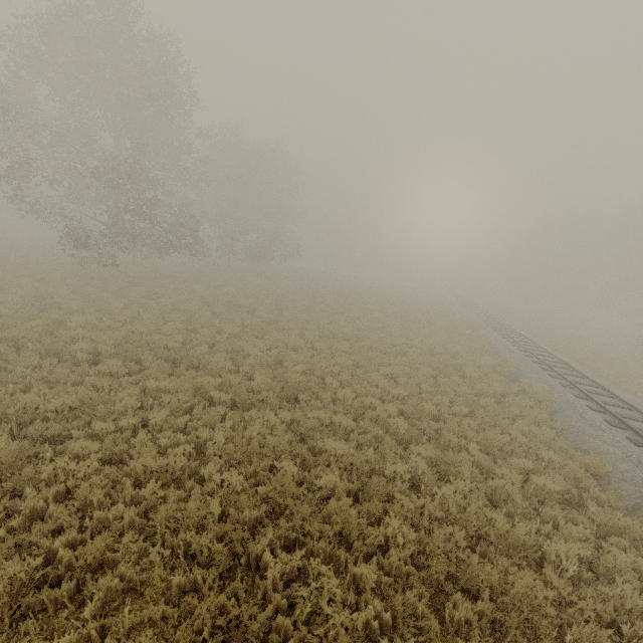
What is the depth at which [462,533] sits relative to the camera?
5.78 metres

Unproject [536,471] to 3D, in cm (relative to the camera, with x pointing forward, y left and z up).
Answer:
(848, -566, -396)

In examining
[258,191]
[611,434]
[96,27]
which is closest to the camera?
[611,434]

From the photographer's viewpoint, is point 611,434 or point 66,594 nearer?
point 66,594

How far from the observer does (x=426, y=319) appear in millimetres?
25859

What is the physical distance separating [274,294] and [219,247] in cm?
1389

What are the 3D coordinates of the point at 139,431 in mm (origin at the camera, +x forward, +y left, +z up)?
(7344, 4165, -2513)

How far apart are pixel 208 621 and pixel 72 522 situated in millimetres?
2726

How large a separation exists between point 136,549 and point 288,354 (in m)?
9.24

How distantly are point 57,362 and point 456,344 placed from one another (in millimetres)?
20355

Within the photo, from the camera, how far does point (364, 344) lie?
1778 centimetres

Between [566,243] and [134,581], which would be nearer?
[134,581]

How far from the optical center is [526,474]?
866 cm

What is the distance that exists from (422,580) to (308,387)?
6.46 metres

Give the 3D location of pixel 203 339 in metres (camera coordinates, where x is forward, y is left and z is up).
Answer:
(13.30, 4.88, -0.73)

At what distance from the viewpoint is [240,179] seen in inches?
1330

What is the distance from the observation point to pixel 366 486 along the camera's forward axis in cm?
669

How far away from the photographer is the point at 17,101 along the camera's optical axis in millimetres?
19453

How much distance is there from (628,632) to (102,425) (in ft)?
32.4

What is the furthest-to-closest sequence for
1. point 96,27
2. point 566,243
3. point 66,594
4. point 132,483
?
point 566,243
point 96,27
point 132,483
point 66,594

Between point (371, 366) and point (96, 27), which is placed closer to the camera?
point (371, 366)
